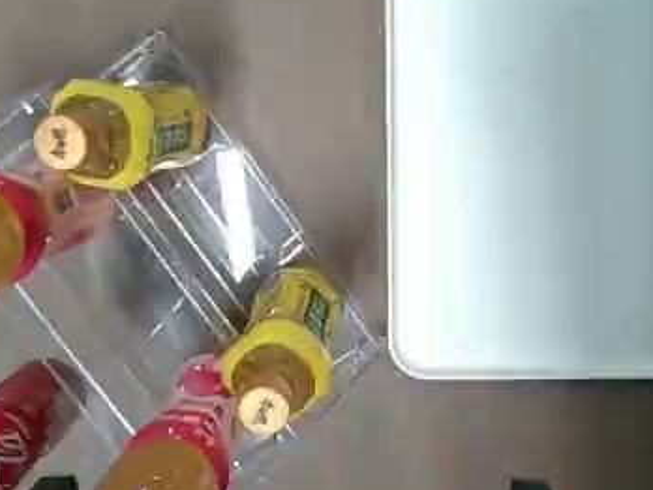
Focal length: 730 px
the point at 239,177 distance from viewpoint	601 mm
the point at 473,421 camera depth	631 mm
the point at 233,417 z distance from camera	479 mm
camera-to-point at 483,132 distance	580 mm
